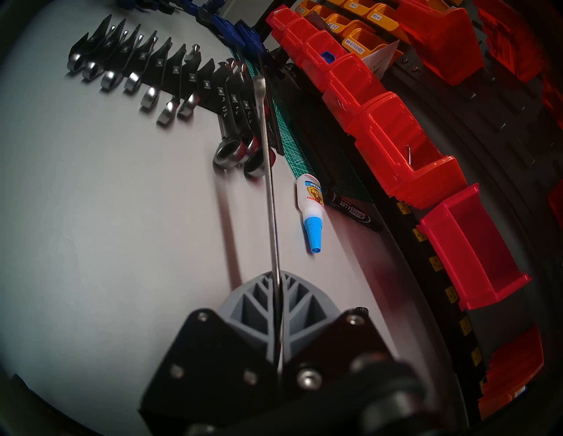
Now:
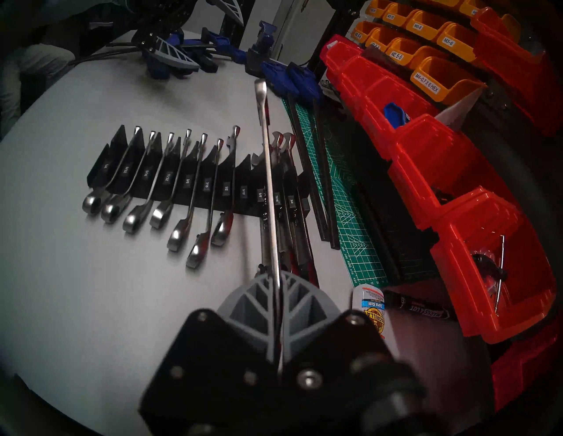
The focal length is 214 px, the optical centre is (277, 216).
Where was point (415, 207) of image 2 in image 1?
[343, 114]
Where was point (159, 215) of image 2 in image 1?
[135, 79]
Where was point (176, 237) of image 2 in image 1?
[151, 93]
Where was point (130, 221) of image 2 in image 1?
[109, 76]
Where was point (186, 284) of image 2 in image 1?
[157, 136]
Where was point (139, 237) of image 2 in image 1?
[114, 95]
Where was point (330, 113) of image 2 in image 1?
[271, 69]
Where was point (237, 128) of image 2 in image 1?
[197, 46]
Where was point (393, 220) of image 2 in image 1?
[323, 154]
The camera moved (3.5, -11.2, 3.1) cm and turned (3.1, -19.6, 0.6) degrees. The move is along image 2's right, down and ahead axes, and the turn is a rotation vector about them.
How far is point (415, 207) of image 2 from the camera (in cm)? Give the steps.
Match in image 1: (343, 114)
Lens distortion: too large to triangulate
Depth by eye ~ 20.1 cm
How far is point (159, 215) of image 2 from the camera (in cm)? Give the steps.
Match in image 1: (135, 79)
Lens distortion: too large to triangulate
Depth by eye ~ 17.4 cm
